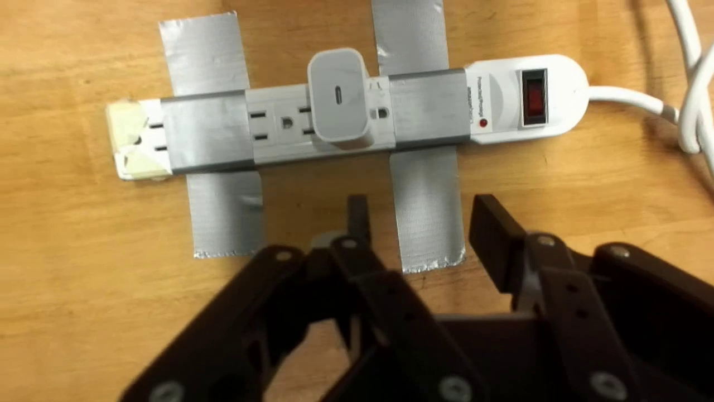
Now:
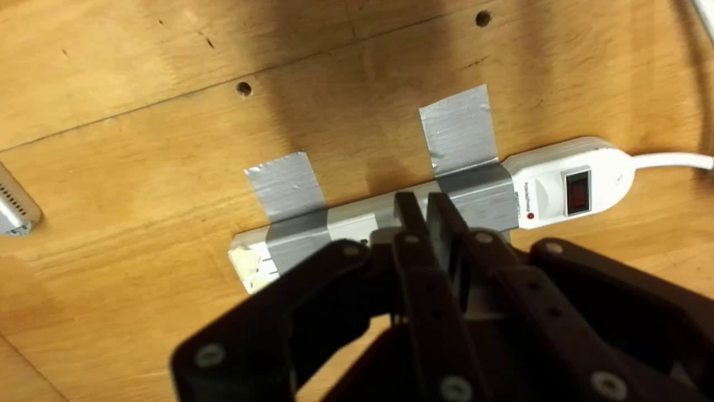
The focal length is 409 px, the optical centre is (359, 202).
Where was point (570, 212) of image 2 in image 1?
[526, 123]
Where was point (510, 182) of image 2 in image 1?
[462, 73]
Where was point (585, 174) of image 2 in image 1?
[542, 73]
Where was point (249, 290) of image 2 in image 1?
[121, 172]
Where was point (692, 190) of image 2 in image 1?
[643, 152]
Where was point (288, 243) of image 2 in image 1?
[190, 107]
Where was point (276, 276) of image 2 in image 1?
[164, 152]
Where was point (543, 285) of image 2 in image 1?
on the gripper
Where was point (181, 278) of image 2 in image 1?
[30, 165]
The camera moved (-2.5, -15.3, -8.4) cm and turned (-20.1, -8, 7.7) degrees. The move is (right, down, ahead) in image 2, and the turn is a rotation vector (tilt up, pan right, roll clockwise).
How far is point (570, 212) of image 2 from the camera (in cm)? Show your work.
Same point in image 1: (526, 123)
Lens distortion: small
With the camera's turn undone = (526, 123) rotated by (20.1, 8, -7.7) degrees = (606, -91)
Shift in y = -91 - 212 = -303 px
Pixels from centre = -91 - 202 = -293 px
Depth = (focal length · move down - pixels from centre · move ahead) / shift = (409 · (-15.3) - (-293) · (-8.4)) / (-303) = (-6257.7 - 2461.2) / (-303) = -8718.9 / (-303) = 28.8 cm
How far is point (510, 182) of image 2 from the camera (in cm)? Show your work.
Same point in image 1: (462, 73)
Lens distortion: small
With the camera's turn undone = (462, 73) rotated by (20.1, 8, -7.7) degrees = (521, -148)
Shift in y = -148 - 182 = -330 px
Pixels from centre = -148 - 202 = -350 px
Depth = (focal length · move down - pixels from centre · move ahead) / shift = (409 · (-15.3) - (-350) · (-8.4)) / (-330) = (-6257.7 - 2940) / (-330) = -9197.7 / (-330) = 27.9 cm
